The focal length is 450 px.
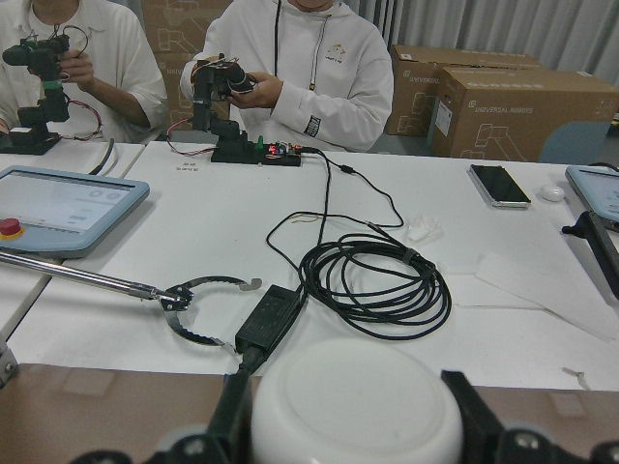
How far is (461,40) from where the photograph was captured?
2.977m

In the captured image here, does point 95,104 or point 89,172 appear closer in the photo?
point 89,172

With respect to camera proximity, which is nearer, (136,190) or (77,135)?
(136,190)

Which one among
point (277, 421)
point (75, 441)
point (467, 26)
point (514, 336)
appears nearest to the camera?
point (277, 421)

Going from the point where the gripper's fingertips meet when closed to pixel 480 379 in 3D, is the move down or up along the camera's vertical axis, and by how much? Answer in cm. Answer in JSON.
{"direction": "down", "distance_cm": 12.8}

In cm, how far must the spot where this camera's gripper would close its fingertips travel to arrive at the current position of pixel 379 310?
49.4

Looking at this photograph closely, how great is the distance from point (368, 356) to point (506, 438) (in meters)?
0.046

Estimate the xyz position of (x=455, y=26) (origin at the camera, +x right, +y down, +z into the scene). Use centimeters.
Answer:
(93.6, -134.2, 292.9)

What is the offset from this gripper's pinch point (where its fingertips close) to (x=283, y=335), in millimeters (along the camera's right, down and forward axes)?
(-49, 81, 439)

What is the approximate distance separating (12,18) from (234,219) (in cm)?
99.6

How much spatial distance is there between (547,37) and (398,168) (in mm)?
2668

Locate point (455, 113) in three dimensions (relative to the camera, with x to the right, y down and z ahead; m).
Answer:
(0.785, -0.649, 2.462)

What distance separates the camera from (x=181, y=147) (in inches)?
40.70

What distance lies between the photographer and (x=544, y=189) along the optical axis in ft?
3.087

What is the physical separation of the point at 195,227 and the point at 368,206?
0.329m

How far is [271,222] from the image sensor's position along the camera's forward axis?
0.815 meters

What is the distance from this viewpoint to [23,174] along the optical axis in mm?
842

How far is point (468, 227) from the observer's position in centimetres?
83.6

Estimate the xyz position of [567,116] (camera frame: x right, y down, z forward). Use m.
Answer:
(1.400, -0.634, 2.457)

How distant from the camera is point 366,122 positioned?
4.035 feet

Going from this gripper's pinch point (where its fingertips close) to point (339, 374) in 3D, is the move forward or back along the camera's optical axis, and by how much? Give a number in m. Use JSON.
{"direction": "back", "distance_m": 0.025}

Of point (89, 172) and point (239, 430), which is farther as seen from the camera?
point (89, 172)

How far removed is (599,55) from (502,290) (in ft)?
10.332

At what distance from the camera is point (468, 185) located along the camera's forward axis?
966 millimetres

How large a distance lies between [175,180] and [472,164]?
654 millimetres

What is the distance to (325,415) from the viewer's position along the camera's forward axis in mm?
120

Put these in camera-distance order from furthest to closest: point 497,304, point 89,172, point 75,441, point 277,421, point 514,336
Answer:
point 89,172
point 497,304
point 514,336
point 75,441
point 277,421
